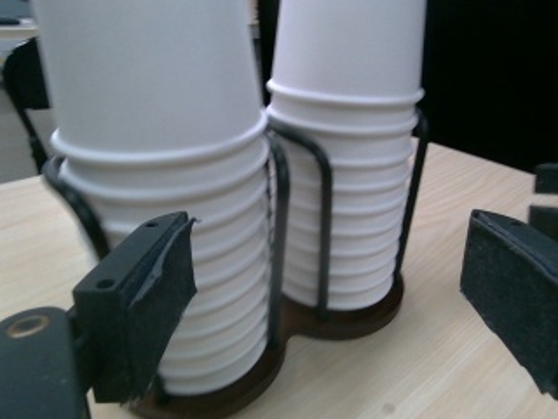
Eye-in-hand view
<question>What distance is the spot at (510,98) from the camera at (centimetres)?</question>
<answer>94.9 cm</answer>
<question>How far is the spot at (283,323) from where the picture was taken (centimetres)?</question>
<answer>24.1 cm</answer>
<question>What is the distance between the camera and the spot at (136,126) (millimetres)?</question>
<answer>129 mm</answer>
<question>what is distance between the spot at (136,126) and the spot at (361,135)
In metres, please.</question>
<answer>0.109 m</answer>
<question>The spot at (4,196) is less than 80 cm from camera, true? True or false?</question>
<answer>True</answer>
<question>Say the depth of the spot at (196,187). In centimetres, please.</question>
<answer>14.1 cm</answer>
